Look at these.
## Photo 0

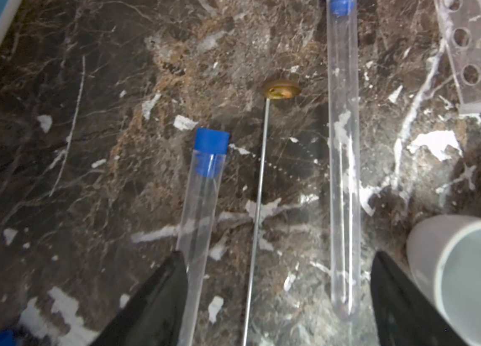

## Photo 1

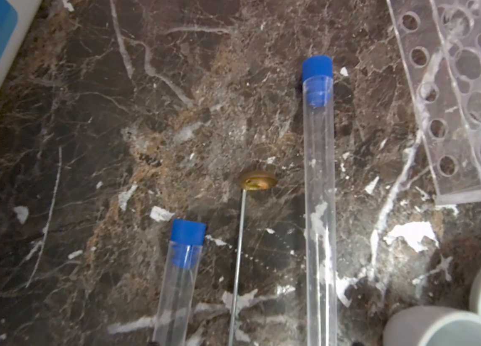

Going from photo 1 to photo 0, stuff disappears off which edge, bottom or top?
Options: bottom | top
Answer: top
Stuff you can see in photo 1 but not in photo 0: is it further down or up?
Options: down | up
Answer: up
